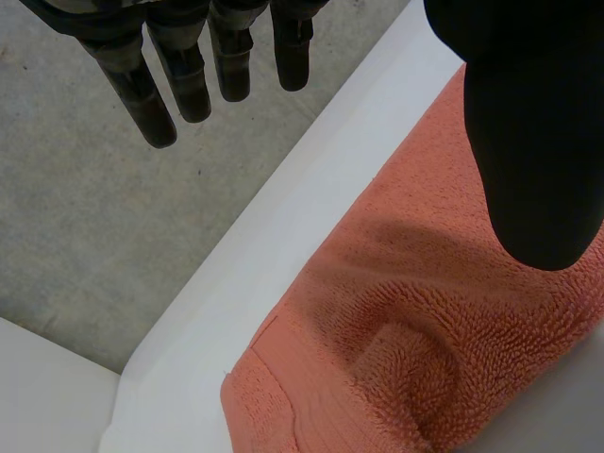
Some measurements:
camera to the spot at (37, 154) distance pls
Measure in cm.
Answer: 54.2 centimetres
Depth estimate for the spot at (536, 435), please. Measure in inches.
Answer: 5.0 inches
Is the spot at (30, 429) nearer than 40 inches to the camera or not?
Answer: yep
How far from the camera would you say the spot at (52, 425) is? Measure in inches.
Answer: 17.4 inches
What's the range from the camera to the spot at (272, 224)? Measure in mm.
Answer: 482 millimetres
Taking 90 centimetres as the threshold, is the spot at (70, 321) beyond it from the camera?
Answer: nope
